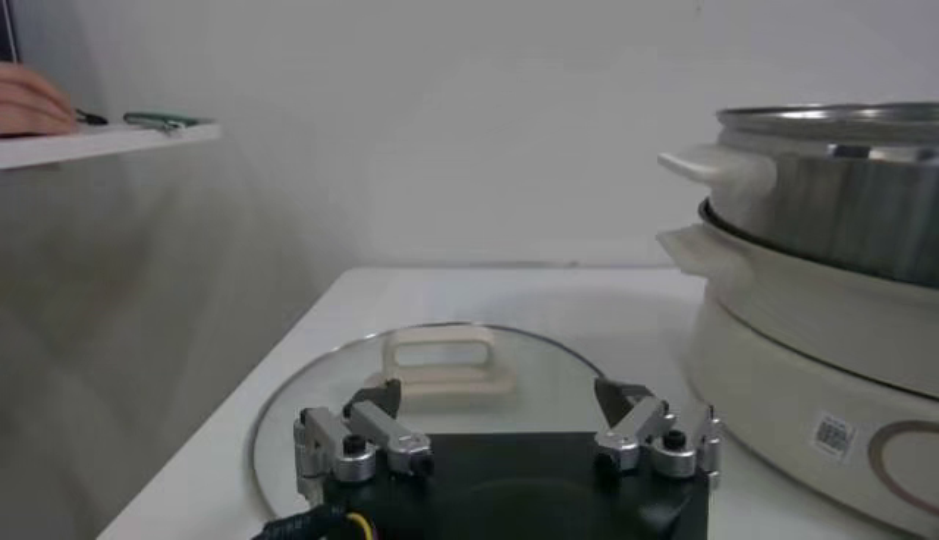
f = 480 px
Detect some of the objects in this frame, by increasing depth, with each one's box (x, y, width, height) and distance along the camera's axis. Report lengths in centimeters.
- stainless steel steamer pot: [659, 103, 280, 185]; 23.3 cm
- white electric cooker: [659, 103, 280, 434]; 26.4 cm
- glass pot lid: [249, 323, 357, 194]; 36.1 cm
- white electric cooker: [101, 269, 798, 271]; 52.1 cm

